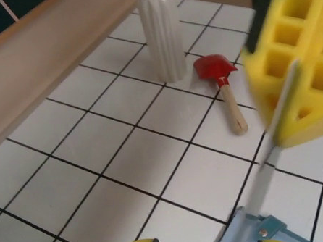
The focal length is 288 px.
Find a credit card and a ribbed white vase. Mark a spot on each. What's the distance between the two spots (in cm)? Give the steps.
Credit card: pixel (274, 140), depth ≈ 11.7 cm
Ribbed white vase: pixel (158, 27), depth ≈ 43.0 cm
Gap in the image plane ≈ 20.3 cm
Depth gap = 43.0 − 11.7 = 31.3 cm
Distance = √(gap in the image plane² + depth gap²) = √(20.3² + 31.3²) = 37.3 cm
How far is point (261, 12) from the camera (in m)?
0.116
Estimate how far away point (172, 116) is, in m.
0.477
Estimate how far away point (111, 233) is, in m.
0.368
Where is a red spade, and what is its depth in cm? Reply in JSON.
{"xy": [220, 71], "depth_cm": 49.3}
